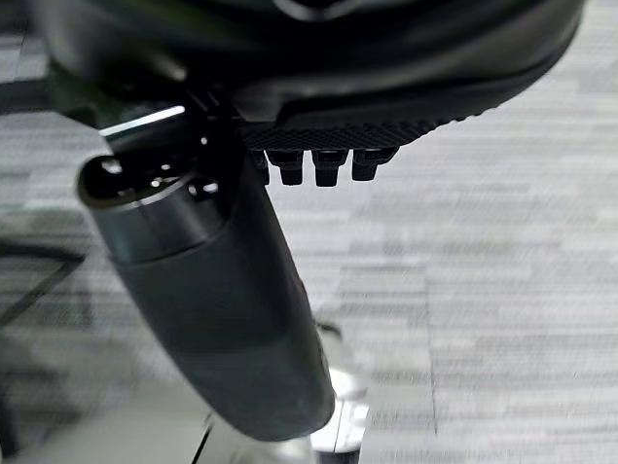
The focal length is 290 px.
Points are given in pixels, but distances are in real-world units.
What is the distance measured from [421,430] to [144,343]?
59.3cm

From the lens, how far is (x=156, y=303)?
61 millimetres

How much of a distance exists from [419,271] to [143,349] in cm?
60.9

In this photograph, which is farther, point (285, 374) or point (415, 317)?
point (415, 317)

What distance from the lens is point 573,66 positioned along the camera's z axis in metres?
0.734

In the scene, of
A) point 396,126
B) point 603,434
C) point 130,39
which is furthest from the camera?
point 603,434

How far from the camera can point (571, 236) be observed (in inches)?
25.74

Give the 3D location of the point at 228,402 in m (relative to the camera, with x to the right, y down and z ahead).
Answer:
(-0.022, 0.046, 0.078)

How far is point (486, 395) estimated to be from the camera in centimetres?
58.9

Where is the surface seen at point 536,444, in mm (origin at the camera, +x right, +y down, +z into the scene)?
(460, 429, 571)

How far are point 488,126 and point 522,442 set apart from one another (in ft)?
2.251

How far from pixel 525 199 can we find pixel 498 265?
0.166 metres

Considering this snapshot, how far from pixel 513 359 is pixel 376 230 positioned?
39.1 centimetres

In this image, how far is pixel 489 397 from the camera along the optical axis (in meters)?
0.588

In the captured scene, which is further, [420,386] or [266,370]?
[420,386]

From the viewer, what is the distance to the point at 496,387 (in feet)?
1.943

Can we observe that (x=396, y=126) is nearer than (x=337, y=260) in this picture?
Yes

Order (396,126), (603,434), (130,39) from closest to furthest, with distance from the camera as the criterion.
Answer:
(130,39) → (396,126) → (603,434)

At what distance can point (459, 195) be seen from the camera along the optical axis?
0.671 m

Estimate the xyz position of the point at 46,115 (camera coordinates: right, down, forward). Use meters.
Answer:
(-0.632, -0.281, 0.704)

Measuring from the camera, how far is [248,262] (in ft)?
0.205

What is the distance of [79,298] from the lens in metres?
0.620

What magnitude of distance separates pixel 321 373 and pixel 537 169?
815 millimetres
